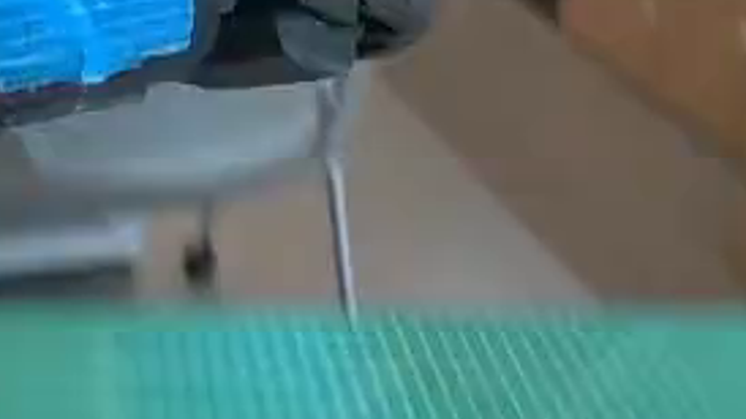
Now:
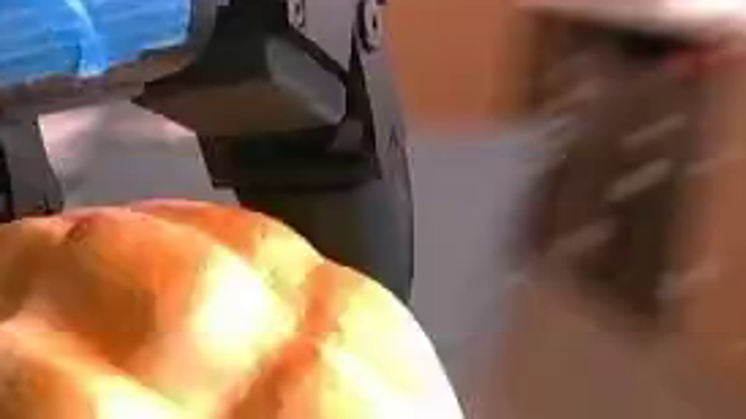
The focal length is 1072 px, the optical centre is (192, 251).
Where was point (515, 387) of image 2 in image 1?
[408, 67]
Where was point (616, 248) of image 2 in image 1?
out of view
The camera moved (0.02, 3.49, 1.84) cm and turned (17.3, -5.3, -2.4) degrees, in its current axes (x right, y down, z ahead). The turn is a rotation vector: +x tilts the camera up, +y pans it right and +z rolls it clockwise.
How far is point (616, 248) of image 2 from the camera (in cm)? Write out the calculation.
Match in image 1: out of view, so can't triangulate
Depth: about 281.4 cm
